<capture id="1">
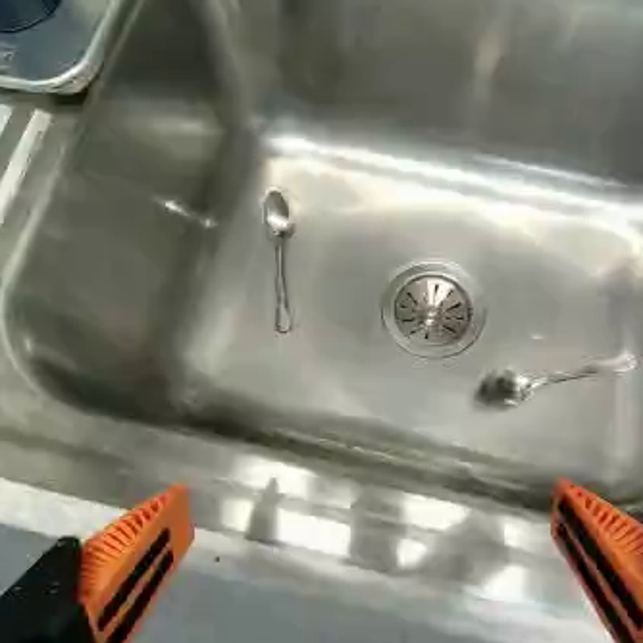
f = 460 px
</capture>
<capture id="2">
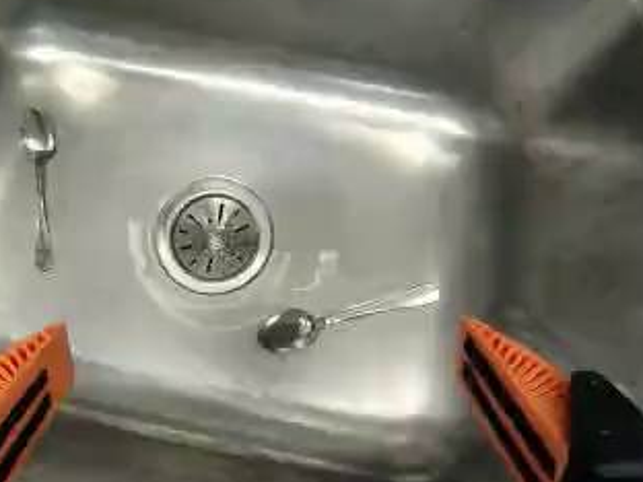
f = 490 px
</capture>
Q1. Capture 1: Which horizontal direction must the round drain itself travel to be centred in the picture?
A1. Left.

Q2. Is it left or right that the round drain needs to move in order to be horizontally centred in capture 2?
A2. Right.

